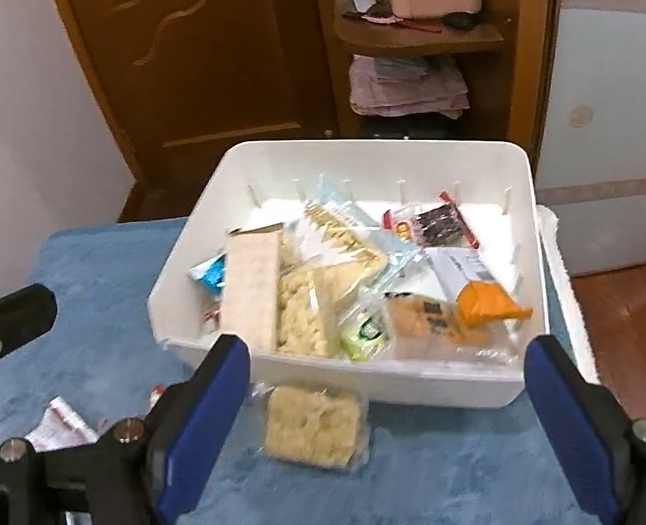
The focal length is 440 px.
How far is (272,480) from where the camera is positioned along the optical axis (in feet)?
1.053

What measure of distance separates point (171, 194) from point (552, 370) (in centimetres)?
169.2

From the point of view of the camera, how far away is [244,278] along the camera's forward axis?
0.381 meters

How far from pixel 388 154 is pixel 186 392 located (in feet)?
1.234

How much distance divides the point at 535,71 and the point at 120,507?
74.7cm

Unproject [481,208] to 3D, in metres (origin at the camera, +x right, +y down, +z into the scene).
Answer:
(0.168, -0.057, 0.443)

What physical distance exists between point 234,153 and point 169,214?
3.924 ft

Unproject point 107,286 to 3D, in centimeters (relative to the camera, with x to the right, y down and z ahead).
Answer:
(-26.0, 3.3, 48.5)

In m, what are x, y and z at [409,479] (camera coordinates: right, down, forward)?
(0.060, 0.165, 0.301)

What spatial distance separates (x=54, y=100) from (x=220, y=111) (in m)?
0.573

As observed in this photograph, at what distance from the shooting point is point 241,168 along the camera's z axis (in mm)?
474

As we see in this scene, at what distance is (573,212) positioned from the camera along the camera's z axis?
2.915 ft

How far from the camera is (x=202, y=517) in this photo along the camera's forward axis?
308 mm

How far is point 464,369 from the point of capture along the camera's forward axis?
0.893 ft

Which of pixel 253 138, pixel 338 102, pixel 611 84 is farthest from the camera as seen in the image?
pixel 253 138

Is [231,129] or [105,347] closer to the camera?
[105,347]

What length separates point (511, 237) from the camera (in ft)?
1.354

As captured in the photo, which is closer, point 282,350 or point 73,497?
point 73,497

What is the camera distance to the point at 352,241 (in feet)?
1.335

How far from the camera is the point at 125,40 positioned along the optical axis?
3.877 ft

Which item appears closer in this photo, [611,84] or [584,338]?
[584,338]

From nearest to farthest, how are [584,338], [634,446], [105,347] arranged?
[634,446], [584,338], [105,347]

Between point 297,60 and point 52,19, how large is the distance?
834mm
